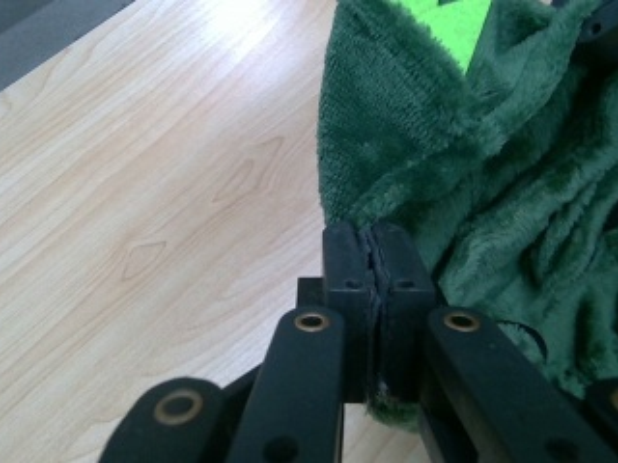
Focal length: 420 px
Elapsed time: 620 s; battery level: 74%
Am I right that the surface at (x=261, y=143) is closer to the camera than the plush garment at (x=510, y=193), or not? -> No
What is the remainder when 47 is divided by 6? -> The remainder is 5
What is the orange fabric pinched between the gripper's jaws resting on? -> The fabric is dark green, not orange, and it rests on a light wood-grain surface.
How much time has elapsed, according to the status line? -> The elapsed time is 620 s.
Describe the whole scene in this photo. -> A black gripper with brass-coloured rings on its joints pinches a fold of fluffy dark green fabric. The fabric lies bunched up on the right over a light wood-grain surface, with a bright green patch near the top. A dark grey area shows in the upper left corner.
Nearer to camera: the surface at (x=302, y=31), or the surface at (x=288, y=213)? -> The surface at (x=288, y=213)
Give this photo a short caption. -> A black gripper grasps a fold of plush green cloth on a wood-grain surface.
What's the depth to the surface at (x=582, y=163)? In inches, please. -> Roughly 5.7 inches
